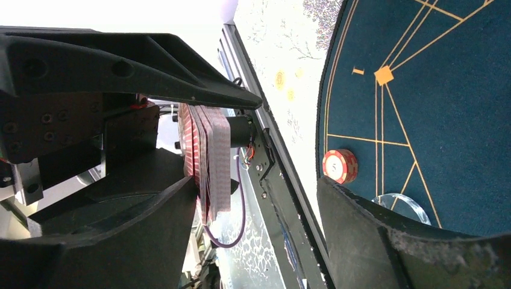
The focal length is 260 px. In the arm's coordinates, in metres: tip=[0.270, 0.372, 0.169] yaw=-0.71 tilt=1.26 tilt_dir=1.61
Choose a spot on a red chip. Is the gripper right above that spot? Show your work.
Red chip: at (339, 159)
Going straight down, the gripper lands at: (256, 179)
Offset right in the picture ~ -0.087 m, ignoring height (the point only appears right of the landing spot because of the viewpoint)
Offset up in the picture ~ -0.010 m, ignoring height (the point only appears above the landing spot because of the viewpoint)
Picture right, in the arm's axes = (cos(yaw), sin(yaw)) = (cos(-0.71), sin(-0.71)) = (0.758, -0.652)
Picture up, in the arm's axes = (-sin(yaw), cos(yaw)) = (0.652, 0.758)
Move = offset right * picture right + offset up * picture up = -0.087 * (0.758, -0.652) + (-0.010) * (0.652, 0.758) = (-0.072, 0.049) m
Goal = tip + move = (0.270, 0.372) + (-0.072, 0.049) = (0.198, 0.421) m
Distance to move = sqrt((-0.072)**2 + 0.049**2) = 0.087 m
Lined up (within 0.02 m)? 0.087 >= 0.02, so no
